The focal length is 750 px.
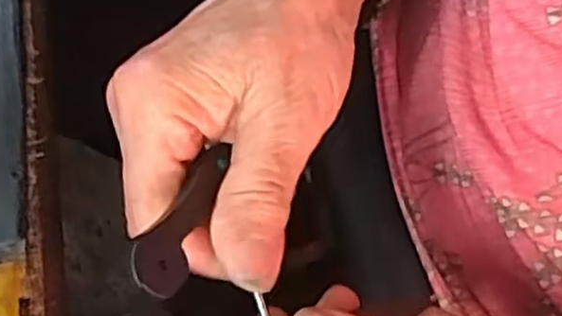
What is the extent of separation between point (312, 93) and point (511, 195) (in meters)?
0.10

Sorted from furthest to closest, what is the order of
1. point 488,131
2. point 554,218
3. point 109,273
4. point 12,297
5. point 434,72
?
point 109,273 → point 434,72 → point 488,131 → point 554,218 → point 12,297

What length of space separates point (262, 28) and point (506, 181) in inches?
4.50

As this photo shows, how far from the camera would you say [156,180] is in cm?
21.9

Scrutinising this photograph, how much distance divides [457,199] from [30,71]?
0.18m

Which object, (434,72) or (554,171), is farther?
(434,72)

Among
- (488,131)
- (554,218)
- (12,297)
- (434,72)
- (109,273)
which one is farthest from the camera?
(109,273)

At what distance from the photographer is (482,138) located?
29.2 cm

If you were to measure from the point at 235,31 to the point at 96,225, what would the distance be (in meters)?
0.72

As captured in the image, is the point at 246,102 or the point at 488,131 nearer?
the point at 246,102

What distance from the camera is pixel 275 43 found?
225 millimetres

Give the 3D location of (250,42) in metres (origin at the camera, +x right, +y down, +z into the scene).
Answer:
(-0.009, -0.034, 0.223)

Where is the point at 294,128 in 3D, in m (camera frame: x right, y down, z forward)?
(0.004, -0.009, 0.222)

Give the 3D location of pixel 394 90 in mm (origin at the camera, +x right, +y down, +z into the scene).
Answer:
(54, -32, 360)

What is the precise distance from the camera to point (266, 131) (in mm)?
220

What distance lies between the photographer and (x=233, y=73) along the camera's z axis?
221mm

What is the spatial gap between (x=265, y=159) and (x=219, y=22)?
45 millimetres

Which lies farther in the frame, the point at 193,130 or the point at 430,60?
the point at 430,60

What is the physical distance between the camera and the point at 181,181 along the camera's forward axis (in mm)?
221

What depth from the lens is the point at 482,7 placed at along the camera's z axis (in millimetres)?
318

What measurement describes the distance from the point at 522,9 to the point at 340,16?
0.07 metres

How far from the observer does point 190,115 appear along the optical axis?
0.721 ft

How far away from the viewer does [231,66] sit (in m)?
0.22
